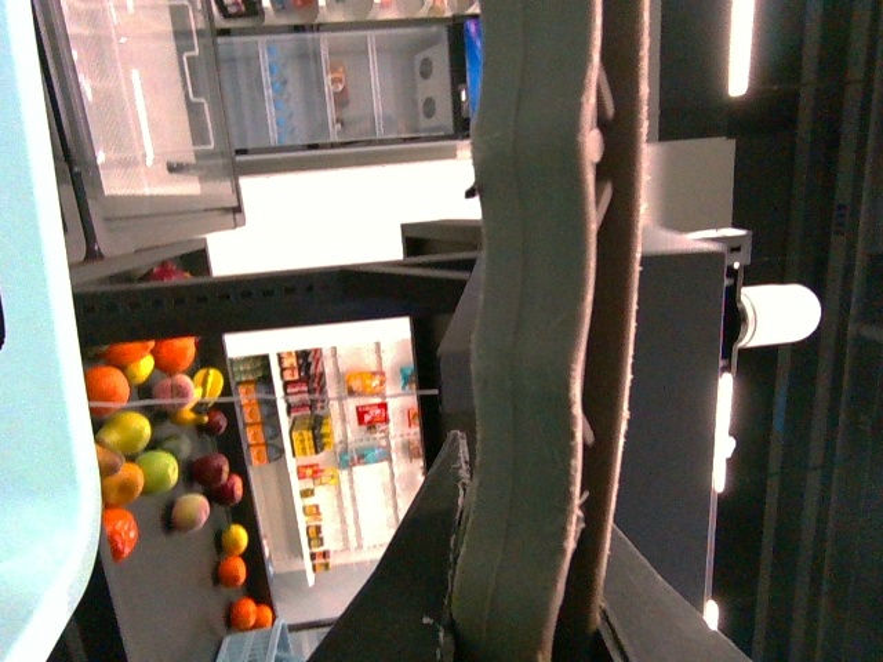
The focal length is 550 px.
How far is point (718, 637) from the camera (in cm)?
6.2
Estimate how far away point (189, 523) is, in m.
1.17
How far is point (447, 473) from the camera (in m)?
0.09
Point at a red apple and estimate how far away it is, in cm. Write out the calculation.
Location: (210, 469)
Endpoints: (191, 470), (228, 470)
Size in the image = 228 - 191 = 37 px
True size ~ 8.4 cm
Depth = focal length * true size / size in the image = 550 * 8.4 / 37 = 124.9 cm
